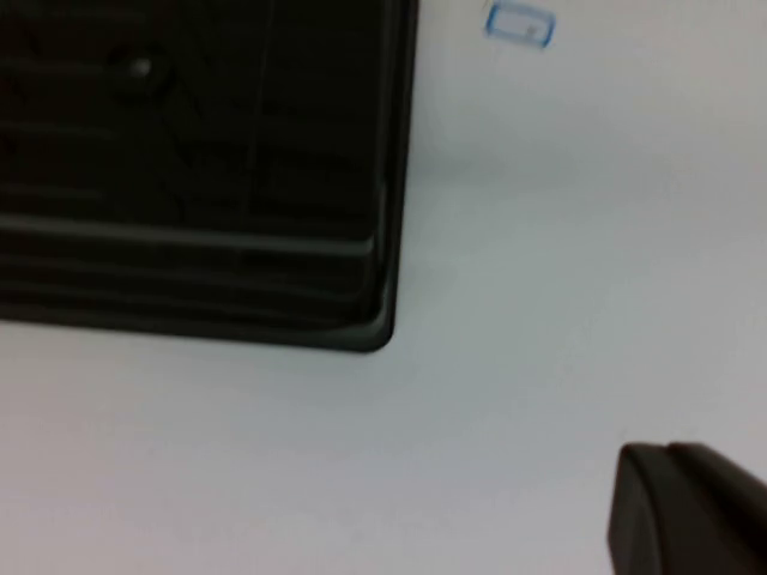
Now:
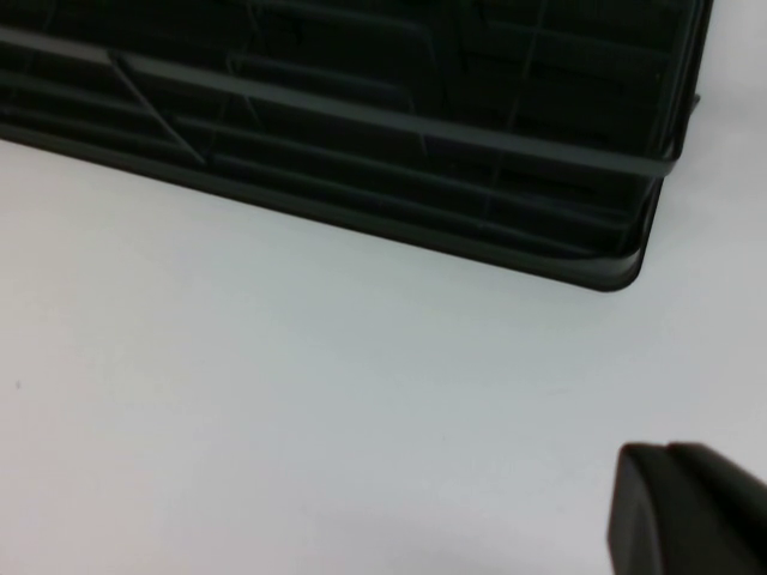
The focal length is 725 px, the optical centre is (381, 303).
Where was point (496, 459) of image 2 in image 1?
[280, 543]
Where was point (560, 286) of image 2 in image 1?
[320, 356]
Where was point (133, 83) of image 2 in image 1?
out of view
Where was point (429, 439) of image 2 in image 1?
[208, 537]
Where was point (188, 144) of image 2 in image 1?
out of view
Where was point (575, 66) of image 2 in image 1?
[304, 145]
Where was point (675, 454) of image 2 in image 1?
on the gripper
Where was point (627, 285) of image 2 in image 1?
[384, 344]
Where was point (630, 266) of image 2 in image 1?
[381, 328]
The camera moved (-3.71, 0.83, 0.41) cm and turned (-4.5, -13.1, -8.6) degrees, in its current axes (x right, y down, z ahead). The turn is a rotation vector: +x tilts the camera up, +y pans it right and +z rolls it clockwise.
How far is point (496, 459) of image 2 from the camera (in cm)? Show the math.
Same point in image 1: (280, 543)
Lens distortion: small
With the camera's turn undone = (280, 543) rotated by (4.5, 13.1, 8.6) degrees = (417, 474)
Parallax in x = 417 - 496 = -79 px
Pixels from centre = 417 - 381 = 36 px
Depth = (focal length * move right - pixels from centre * move ahead) / parallax = (725 * (-3.71) - 36 * 0.41) / (-79) = (-2689.75 - 14.76) / (-79) = -2704.51 / (-79) = 34.2 cm
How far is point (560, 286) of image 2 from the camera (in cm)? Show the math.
Same point in image 1: (320, 356)
Lens distortion: small
With the camera's turn undone = (320, 356) rotated by (4.5, 13.1, 8.6) degrees = (483, 302)
Parallax in x = 483 - 560 = -77 px
Pixels from centre = 483 - 381 = 102 px
Depth = (focal length * move right - pixels from centre * move ahead) / parallax = (725 * (-3.71) - 102 * 0.41) / (-77) = (-2689.75 - 41.82) / (-77) = -2731.57 / (-77) = 35.5 cm
